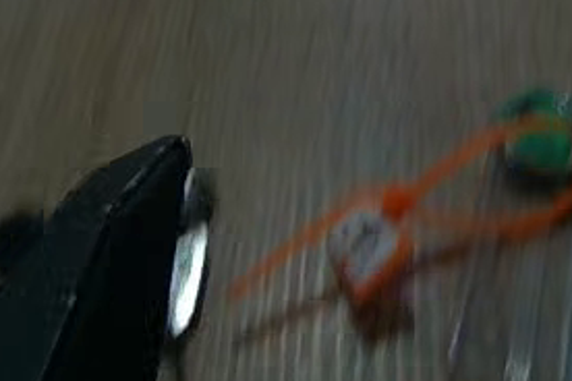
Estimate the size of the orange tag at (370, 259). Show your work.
Actual size ≈ 1.6 cm
Edge pixels: (339, 221), (390, 284)
Apparent size = sqrt((390 - 339)^2 + (284 - 221)^2) = 81 px
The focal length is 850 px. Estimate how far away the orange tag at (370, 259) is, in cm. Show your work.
Distance = focal length * actual size / apparent size = 850 * 1.6 / 81 = 16.8 cm
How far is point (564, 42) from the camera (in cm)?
22.1
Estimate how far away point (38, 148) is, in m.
0.20
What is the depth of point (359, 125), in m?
0.20
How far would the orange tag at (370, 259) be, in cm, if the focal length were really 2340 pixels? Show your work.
Distance = focal length * actual size / apparent size = 2340 * 1.6 / 81 = 46.2 cm
